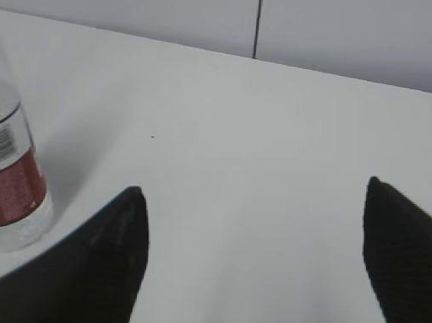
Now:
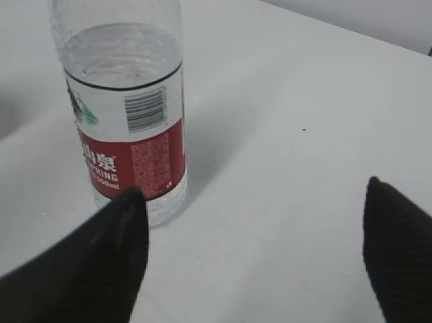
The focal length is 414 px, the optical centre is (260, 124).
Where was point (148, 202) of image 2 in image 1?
[17, 223]
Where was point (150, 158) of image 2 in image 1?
[9, 185]
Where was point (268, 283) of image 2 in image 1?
hidden
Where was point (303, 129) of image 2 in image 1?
[154, 134]
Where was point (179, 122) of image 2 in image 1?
[30, 151]
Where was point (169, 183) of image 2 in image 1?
[33, 203]
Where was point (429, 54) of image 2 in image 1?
[253, 56]
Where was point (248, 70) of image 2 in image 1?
[97, 92]
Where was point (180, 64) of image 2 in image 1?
[19, 103]
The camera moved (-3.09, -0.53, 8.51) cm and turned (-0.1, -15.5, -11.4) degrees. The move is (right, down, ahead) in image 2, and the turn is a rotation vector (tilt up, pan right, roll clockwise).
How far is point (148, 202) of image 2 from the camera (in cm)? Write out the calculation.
In image 1: (17, 223)
Lens distortion: small
With the camera's turn undone = (17, 223) rotated by (0.1, 15.5, 11.4) degrees = (137, 177)
Parallax in y = 177 − 202 = -25 px
Pixels from centre = 177 − 124 = 53 px
Depth = (focal length × move down − pixels from centre × move ahead) ÷ parallax = (414 × (-0.53) − 53 × 8.51) ÷ (-25) = (-219.42 − 451.03) ÷ (-25) = -670.45 ÷ (-25) = 26.8 cm
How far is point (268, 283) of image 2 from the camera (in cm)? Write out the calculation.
In image 1: hidden, so can't triangulate
Depth ≈ 26.6 cm
